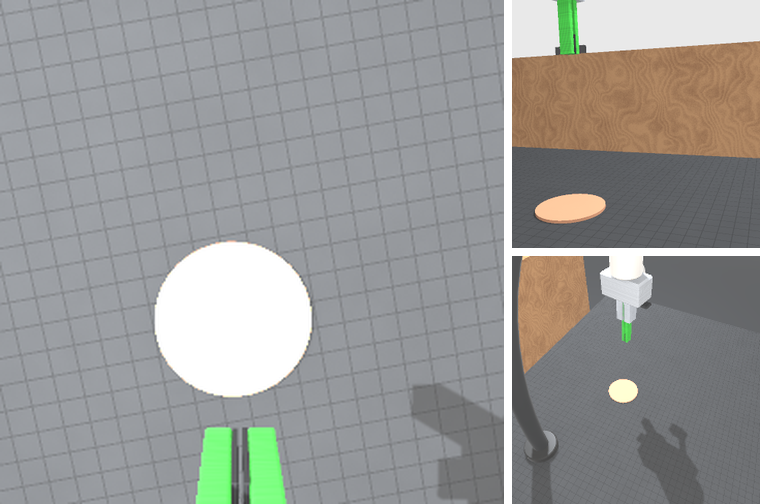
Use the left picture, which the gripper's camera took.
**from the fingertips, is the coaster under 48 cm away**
yes

